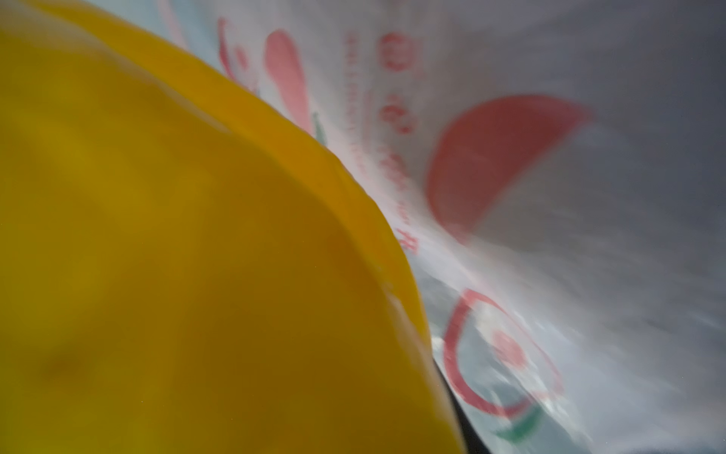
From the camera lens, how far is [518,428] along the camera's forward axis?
13.6 centimetres

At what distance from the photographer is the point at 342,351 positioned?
7.7 centimetres

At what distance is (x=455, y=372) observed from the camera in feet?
0.495

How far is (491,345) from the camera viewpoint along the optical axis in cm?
13.8

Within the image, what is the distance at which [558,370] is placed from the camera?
103mm

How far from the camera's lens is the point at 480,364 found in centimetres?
14.5

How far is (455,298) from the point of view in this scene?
0.142 m

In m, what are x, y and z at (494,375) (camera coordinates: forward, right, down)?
(0.141, 0.072, 0.078)

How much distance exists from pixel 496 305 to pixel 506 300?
14mm

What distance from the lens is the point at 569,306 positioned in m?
0.090

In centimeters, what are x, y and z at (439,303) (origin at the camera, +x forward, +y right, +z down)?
(14.8, 4.4, 4.3)

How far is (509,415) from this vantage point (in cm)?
13.7

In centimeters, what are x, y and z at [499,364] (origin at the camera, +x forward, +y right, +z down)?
(13.9, 7.4, 7.1)
